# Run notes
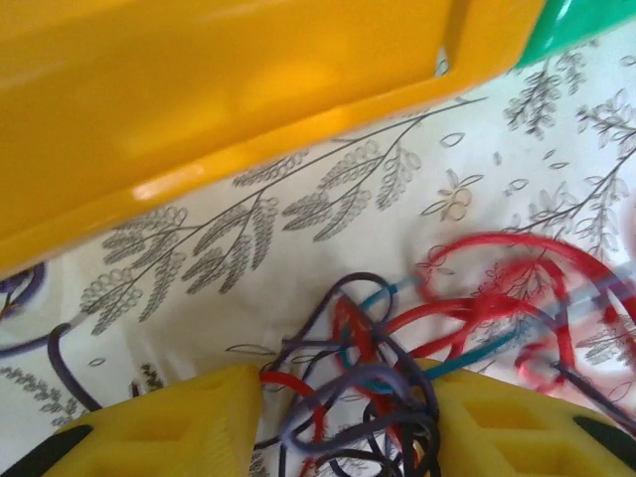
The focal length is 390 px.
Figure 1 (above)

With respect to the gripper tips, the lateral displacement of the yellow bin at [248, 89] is 1.2 cm left.
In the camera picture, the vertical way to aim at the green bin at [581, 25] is up.
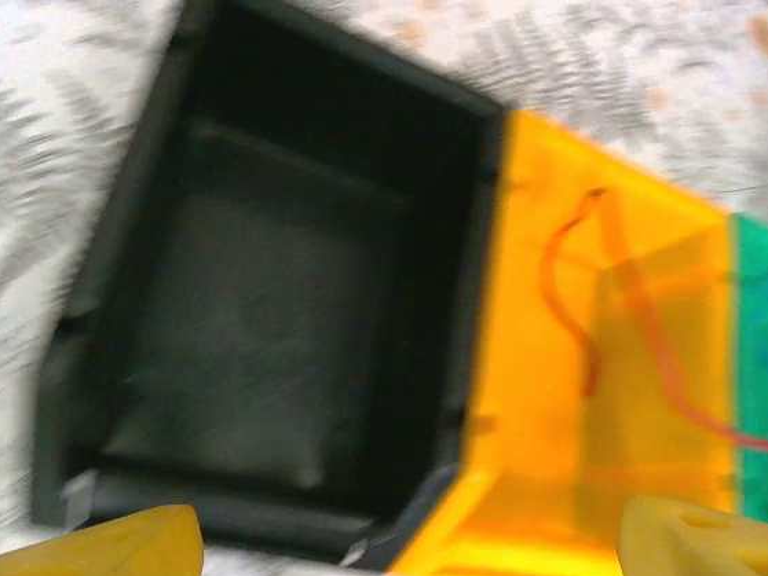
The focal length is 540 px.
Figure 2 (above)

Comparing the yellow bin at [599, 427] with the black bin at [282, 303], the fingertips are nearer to the black bin.
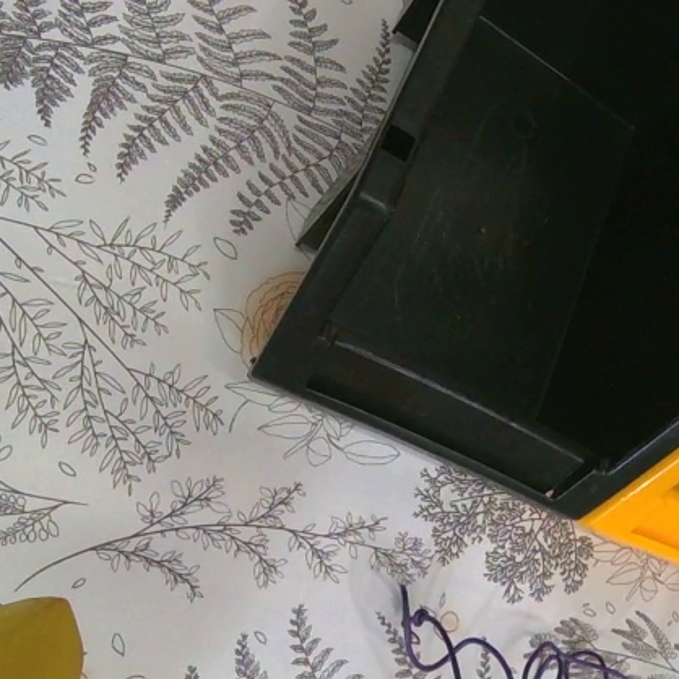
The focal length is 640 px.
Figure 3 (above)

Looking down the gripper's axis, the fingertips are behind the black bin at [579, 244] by 18.6 cm.
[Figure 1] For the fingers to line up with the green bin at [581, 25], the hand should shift 4.2 cm right.
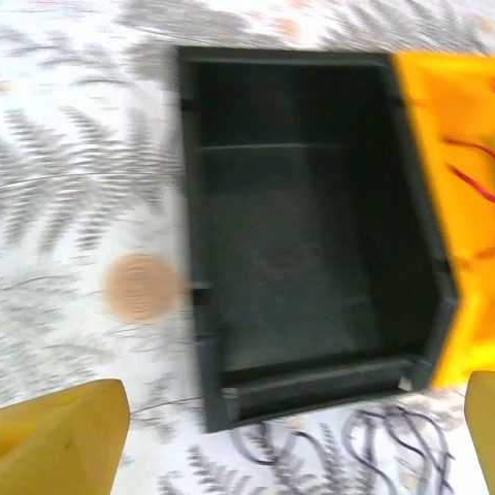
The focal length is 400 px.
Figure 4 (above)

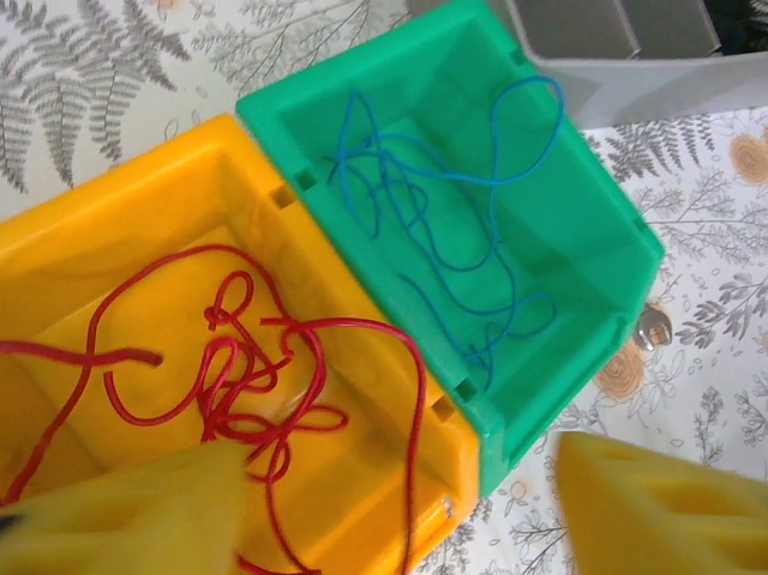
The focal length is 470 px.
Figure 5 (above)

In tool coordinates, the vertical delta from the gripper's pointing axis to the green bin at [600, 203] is 1.6 cm up.
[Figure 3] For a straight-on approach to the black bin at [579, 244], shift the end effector 8.0 cm right and 1.4 cm up.
